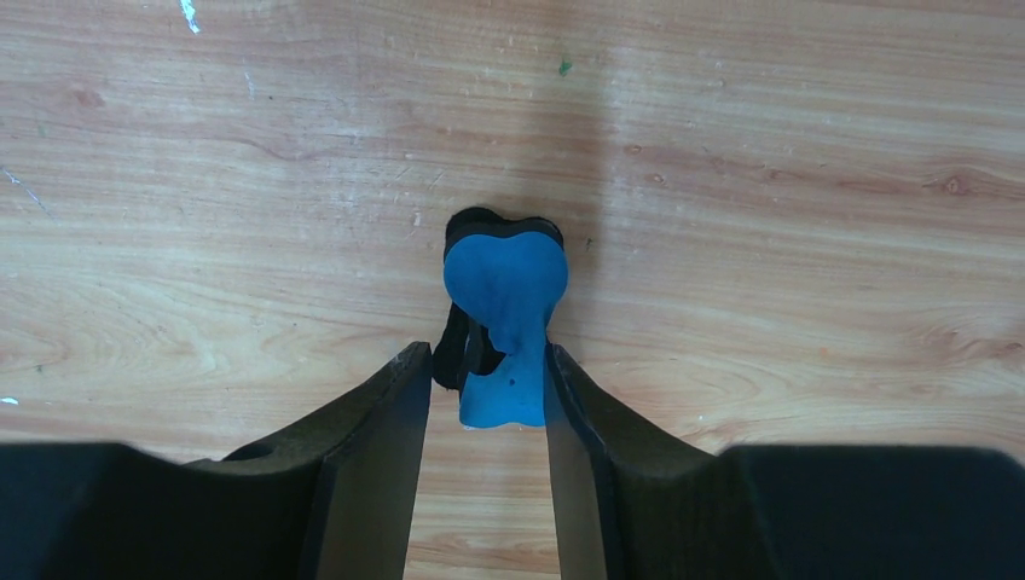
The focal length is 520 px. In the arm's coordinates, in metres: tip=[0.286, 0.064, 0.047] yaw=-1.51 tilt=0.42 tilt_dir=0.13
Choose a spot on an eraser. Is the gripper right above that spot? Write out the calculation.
Eraser: pixel (508, 290)
Where the gripper would land: (489, 338)
Offset right in the picture ≈ 0.006 m
Offset up in the picture ≈ 0.017 m
Picture right, in the arm's axes = (cos(yaw), sin(yaw)) = (cos(-1.51), sin(-1.51)) = (0.061, -0.998)
Picture up, in the arm's axes = (-sin(yaw), cos(yaw)) = (0.998, 0.061)
Move = offset right × picture right + offset up × picture up = 0.006 × (0.061, -0.998) + 0.017 × (0.998, 0.061) = (0.017, -0.005) m
Goal = tip + move = (0.286, 0.064) + (0.017, -0.005) = (0.303, 0.059) m
Distance to move = √(0.017² + (-0.005)²) = 0.018 m
Lined up (within 0.02 m)? 0.018 < 0.02, so yes
